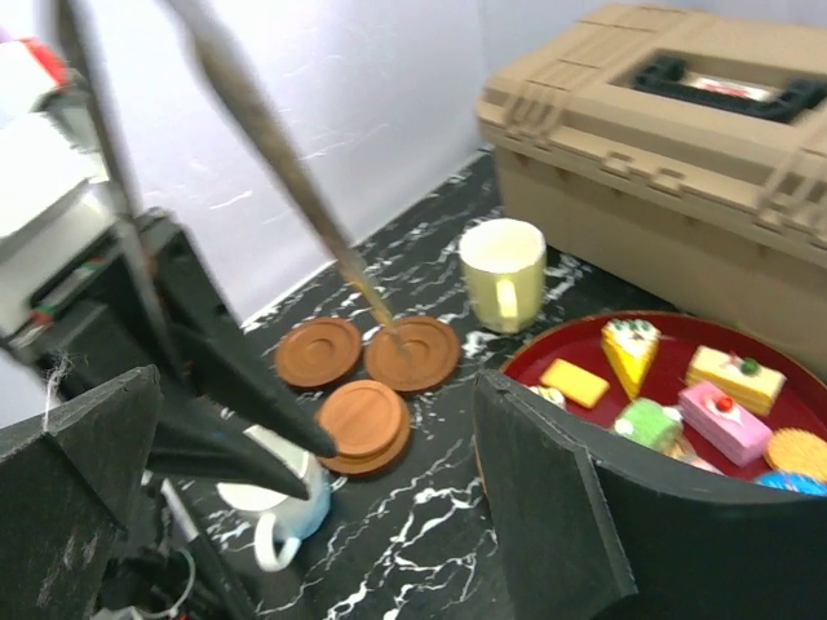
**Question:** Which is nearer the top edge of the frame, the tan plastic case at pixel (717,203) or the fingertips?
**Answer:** The tan plastic case at pixel (717,203) is nearer the top of the frame than the fingertips.

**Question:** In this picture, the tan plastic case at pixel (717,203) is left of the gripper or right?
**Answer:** I'd say right.

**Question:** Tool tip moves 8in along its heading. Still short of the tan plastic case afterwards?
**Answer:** Yes.

